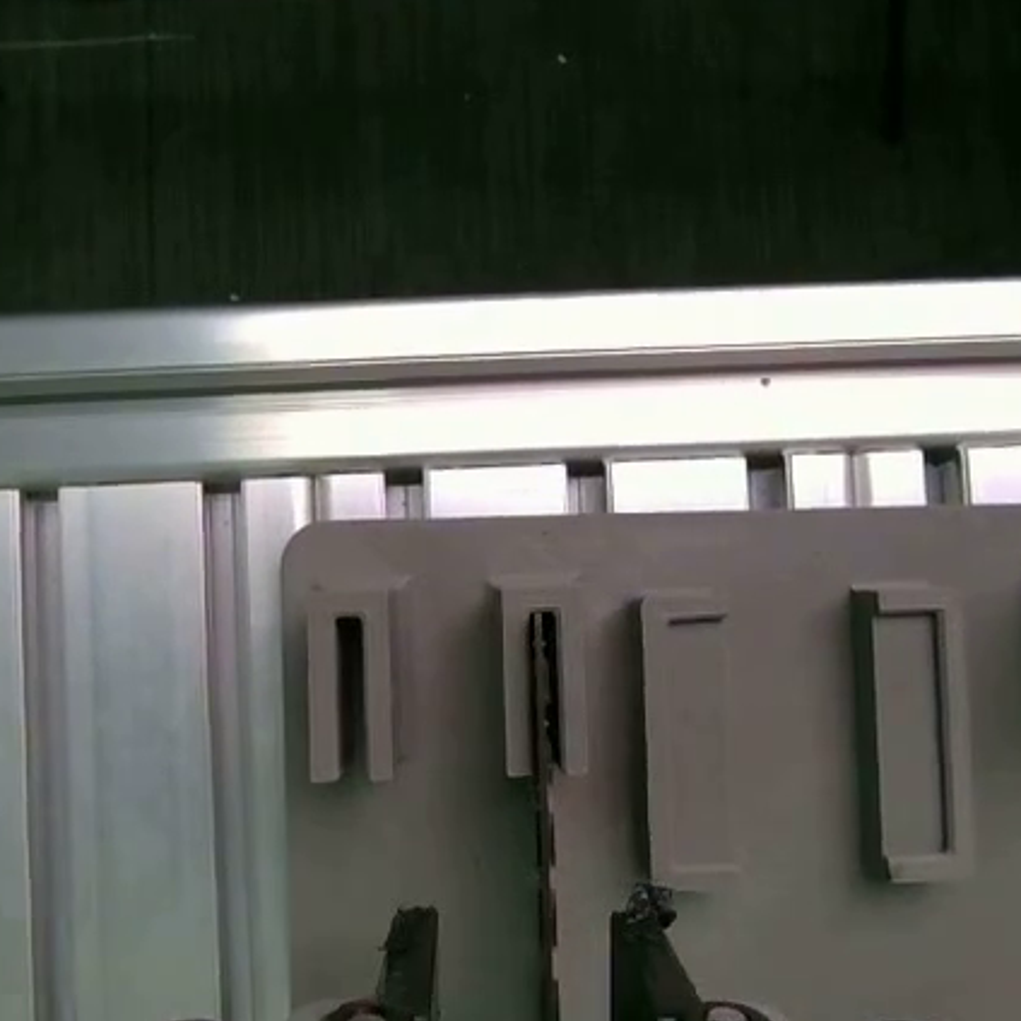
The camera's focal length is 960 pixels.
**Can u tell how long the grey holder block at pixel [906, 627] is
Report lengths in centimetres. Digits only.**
5.9

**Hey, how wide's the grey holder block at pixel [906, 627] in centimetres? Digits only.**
2.1

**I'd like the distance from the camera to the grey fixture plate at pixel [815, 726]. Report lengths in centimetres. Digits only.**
19.9

